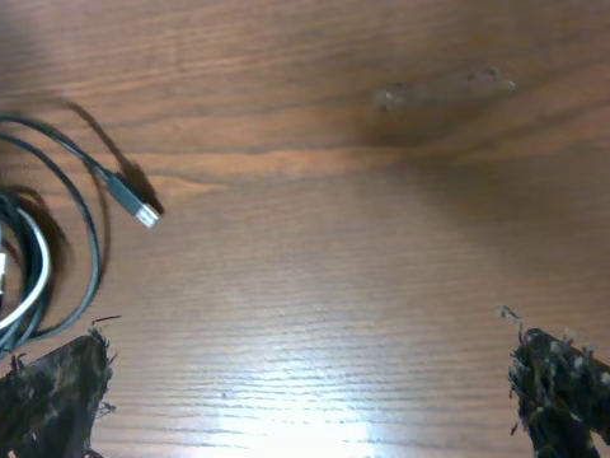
Operator: How much is the distance from the point at <371, 87> to the point at <478, 164>?
a. 3 inches b. 1 inch
Robot: a
Operator: Which has the larger distance to the camera, the point at <374, 423> or the point at <145, 169>?
a. the point at <374, 423> b. the point at <145, 169>
Robot: b
Operator: I'm wondering how far the point at <535, 316> is from the point at <374, 423>.
a. 7 inches b. 3 inches c. 4 inches
Robot: c
Operator: How far is the point at <214, 199> located from the point at <145, 169>?
a. 1 inch b. 2 inches
Robot: b
Operator: Find the distance between the point at <426, 232> and the camera.
a. 25 inches b. 40 inches c. 10 inches d. 15 inches
Robot: c
Operator: Tell me how far into the scene the point at <371, 87> sits, measured from the camera.
a. 10 inches b. 21 inches
Robot: a
Operator: Where along the depth axis is the point at <535, 316>, counting from the camera?
a. 20 inches b. 9 inches c. 42 inches d. 91 inches
Robot: b
